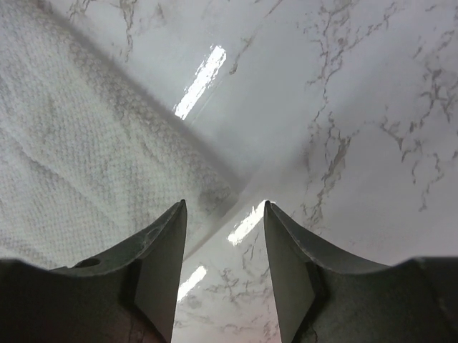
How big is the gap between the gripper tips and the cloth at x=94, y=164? 0.109 m
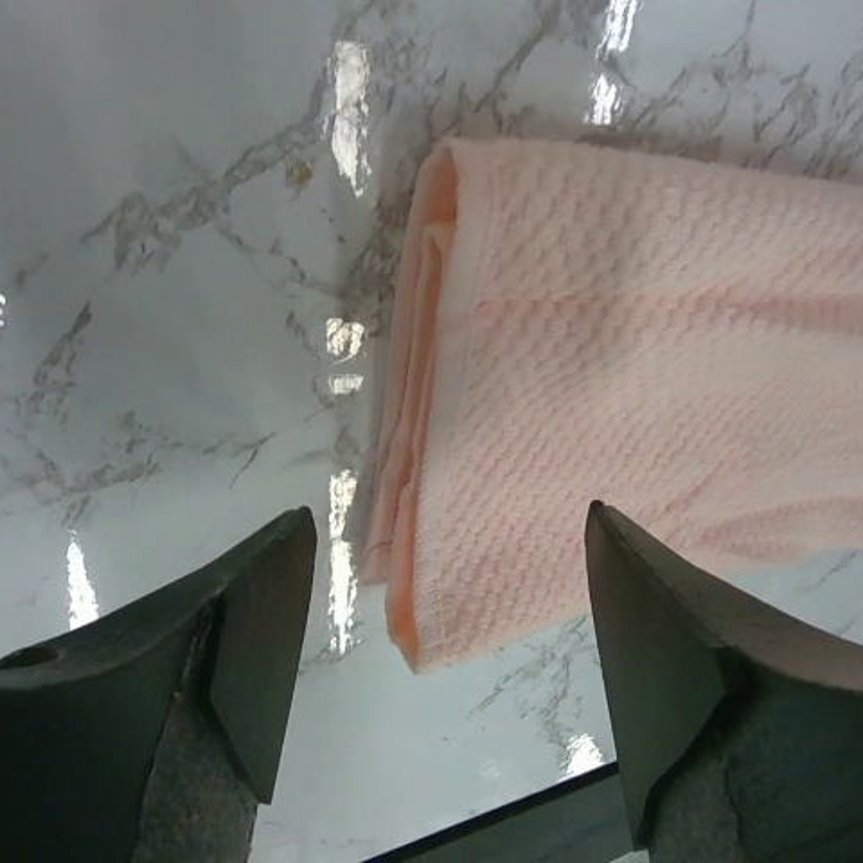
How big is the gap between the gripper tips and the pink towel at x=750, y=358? 0.092 m
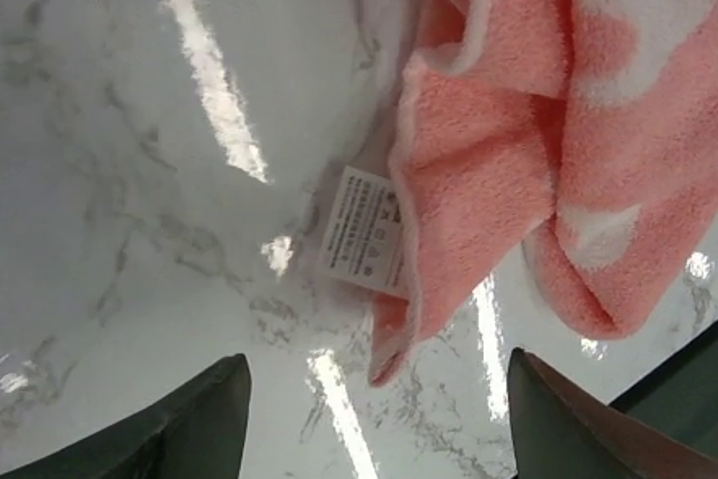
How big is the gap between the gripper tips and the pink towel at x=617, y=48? 0.096 m
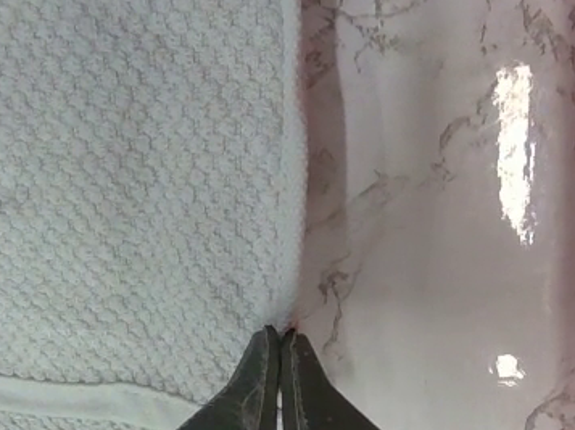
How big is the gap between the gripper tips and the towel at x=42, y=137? 0.076 m
